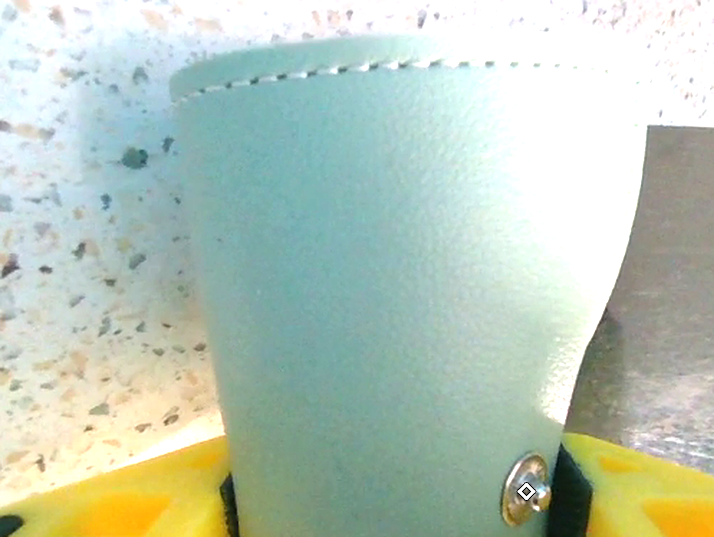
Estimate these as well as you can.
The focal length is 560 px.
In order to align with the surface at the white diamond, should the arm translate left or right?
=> right
